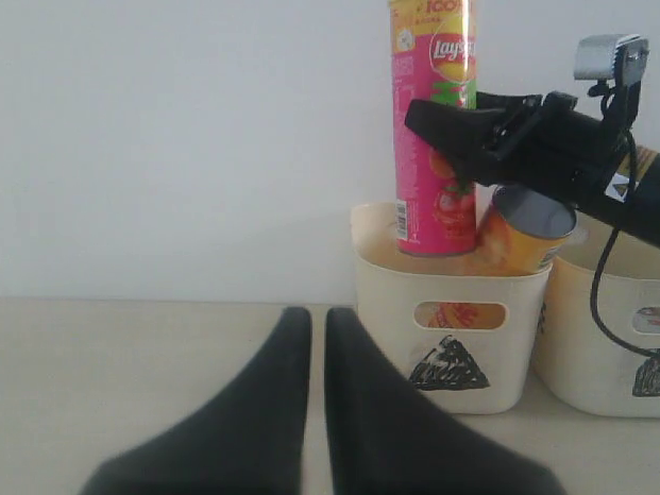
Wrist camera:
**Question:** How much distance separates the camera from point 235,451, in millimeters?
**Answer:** Its depth is about 63 millimeters.

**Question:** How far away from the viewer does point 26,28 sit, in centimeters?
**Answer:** That's 54.4 centimeters.

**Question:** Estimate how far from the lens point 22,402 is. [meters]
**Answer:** I'd estimate 0.482 meters.

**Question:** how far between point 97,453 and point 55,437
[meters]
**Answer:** About 0.044 meters apart.

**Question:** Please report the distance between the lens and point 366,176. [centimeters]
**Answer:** That's 60.6 centimeters.

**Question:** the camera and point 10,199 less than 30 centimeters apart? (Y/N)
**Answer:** N

